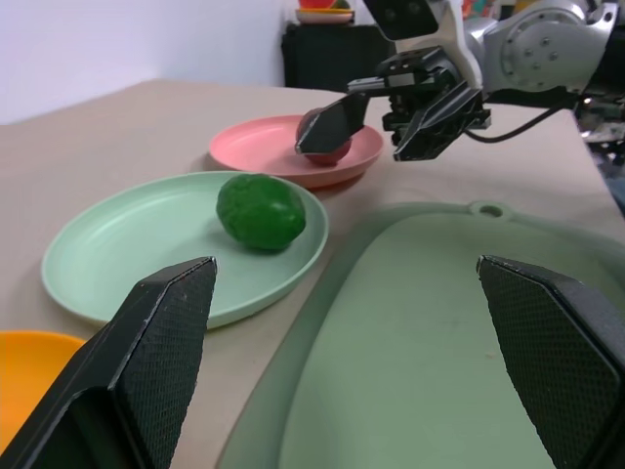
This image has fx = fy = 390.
**Question:** Would you say pixel column 96, row 201 sits under 600 mm away from the camera? Write 1 for yes and 0 for no.
**Answer:** 1

**Question:** How far from the camera would you say pixel column 416, row 238 is?
**Answer:** Approximately 291 mm.

**Question:** Tell me the distance from the viewpoint to pixel column 389, row 347.
**Answer:** Approximately 206 mm.

**Question:** Pixel column 321, row 222 nearer to the lens than pixel column 218, row 353? Write 1 for yes and 0 for no.
**Answer:** 0

**Question:** Can you tell me which is farther away, pixel column 333, row 315 or pixel column 318, row 237?
**Answer:** Pixel column 318, row 237.

**Question:** Find the real distance, not the image one, between pixel column 416, row 238 and pixel column 218, row 353.
**Answer:** Approximately 165 mm.

**Question:** how far is pixel column 333, row 315 from pixel column 318, row 237 in real life
**Answer:** Approximately 61 mm.

